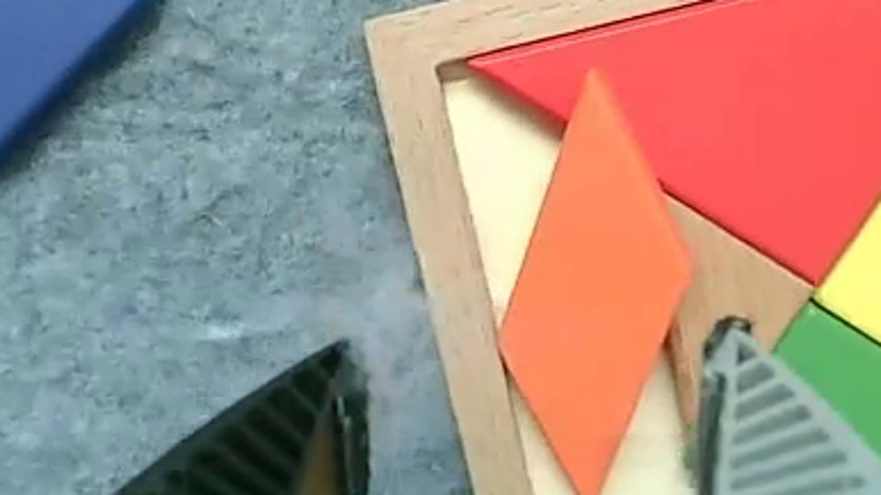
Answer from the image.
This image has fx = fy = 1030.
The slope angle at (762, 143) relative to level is 1°.
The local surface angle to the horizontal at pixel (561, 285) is 8°.
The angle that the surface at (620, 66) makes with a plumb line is 89°.
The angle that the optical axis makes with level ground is 81°.
